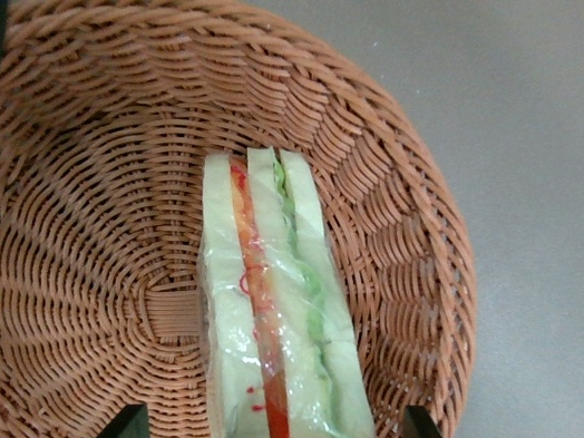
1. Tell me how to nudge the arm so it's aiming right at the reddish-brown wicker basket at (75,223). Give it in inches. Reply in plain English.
For a straight-on approach to the reddish-brown wicker basket at (75,223), shift the end effector 4.5 inches to the left and 2.6 inches up.
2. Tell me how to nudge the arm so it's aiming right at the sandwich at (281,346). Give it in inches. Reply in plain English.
For a straight-on approach to the sandwich at (281,346), shift the end effector 0.1 inches to the right and 1.3 inches up.
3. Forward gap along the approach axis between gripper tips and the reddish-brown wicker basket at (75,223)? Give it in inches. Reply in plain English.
Along the gripper's pointing direction, the reddish-brown wicker basket at (75,223) lies ahead of the fingertips by 3.1 inches.
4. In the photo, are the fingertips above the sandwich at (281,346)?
No.
